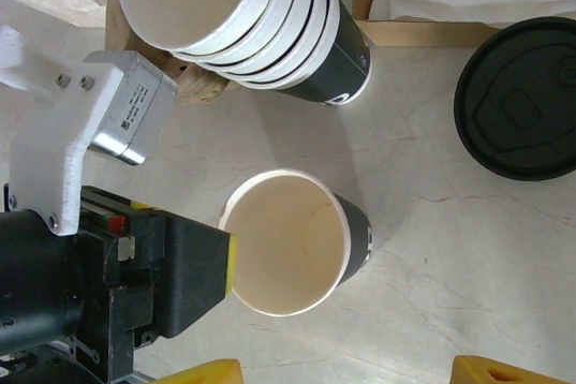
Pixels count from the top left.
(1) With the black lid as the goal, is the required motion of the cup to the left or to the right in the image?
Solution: right
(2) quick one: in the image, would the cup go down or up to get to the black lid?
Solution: down
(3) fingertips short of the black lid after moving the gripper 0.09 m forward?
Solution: Yes.
